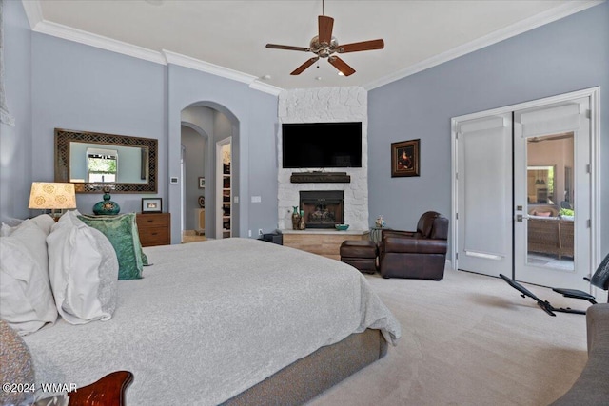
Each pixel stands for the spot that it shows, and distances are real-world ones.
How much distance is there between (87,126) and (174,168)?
3.93ft

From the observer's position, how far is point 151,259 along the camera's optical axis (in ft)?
6.90

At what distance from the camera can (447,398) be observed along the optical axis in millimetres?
1597

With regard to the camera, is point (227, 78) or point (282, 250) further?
point (227, 78)

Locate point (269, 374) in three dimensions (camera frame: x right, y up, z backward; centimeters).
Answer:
(-16, -81, -138)

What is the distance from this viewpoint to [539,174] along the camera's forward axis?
3598 millimetres

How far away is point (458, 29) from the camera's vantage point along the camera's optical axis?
3.77m

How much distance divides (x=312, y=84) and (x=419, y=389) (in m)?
5.19

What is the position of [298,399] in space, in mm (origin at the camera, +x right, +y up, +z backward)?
(-32, -1031, -1520)

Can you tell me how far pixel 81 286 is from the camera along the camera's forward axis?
1.10 meters

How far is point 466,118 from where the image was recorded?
426 cm

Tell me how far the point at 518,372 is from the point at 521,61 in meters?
3.71

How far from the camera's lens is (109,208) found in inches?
147

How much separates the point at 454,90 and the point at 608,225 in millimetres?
2544

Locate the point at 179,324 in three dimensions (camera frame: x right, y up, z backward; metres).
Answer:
(-0.49, -0.48, -1.14)

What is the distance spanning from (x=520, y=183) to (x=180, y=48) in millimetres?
5066

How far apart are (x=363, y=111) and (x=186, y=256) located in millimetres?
4636

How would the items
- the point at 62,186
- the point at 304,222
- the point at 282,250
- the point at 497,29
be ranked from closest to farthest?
the point at 282,250 < the point at 62,186 < the point at 497,29 < the point at 304,222

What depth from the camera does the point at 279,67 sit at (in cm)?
493

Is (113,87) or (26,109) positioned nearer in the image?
(26,109)

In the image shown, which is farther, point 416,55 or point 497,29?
point 416,55

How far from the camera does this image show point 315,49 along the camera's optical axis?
3.12m

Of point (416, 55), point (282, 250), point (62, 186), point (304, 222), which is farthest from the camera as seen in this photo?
point (304, 222)
